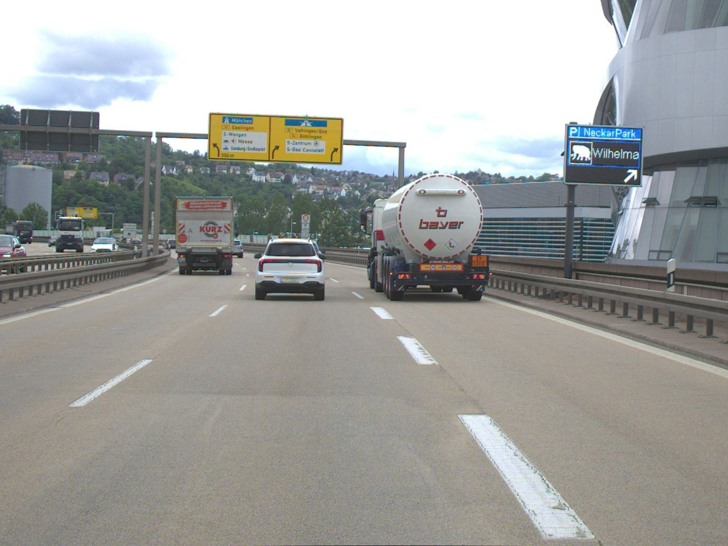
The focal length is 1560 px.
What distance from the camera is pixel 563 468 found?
1071cm

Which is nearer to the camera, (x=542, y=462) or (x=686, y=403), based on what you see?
(x=542, y=462)

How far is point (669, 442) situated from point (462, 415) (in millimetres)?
2353

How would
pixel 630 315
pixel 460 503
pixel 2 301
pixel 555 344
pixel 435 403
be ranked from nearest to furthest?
pixel 460 503, pixel 435 403, pixel 555 344, pixel 630 315, pixel 2 301

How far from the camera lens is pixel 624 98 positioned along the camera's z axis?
41.3 m

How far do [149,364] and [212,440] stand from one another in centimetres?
713

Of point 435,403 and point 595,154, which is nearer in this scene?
point 435,403

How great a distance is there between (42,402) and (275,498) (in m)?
5.83

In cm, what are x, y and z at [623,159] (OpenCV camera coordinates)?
(694, -301, 4163)

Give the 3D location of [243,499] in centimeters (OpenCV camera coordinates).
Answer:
(-72, 134, 931)

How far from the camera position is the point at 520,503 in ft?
30.5

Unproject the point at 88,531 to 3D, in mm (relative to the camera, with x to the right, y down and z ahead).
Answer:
(-1453, 1356, 8240)

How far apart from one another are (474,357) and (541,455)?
9348 mm

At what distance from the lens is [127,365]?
61.9 feet

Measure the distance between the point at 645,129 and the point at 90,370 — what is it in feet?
85.8

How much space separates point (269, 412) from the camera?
14061mm

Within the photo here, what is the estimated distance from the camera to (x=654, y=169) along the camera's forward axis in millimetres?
41184

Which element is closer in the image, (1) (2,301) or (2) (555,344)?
(2) (555,344)

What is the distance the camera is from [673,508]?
918cm

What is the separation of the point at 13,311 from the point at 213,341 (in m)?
8.10

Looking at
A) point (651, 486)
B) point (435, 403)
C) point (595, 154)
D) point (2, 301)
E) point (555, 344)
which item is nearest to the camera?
point (651, 486)

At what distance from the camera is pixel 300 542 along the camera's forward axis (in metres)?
8.05

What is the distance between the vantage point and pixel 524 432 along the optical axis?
12.7 m
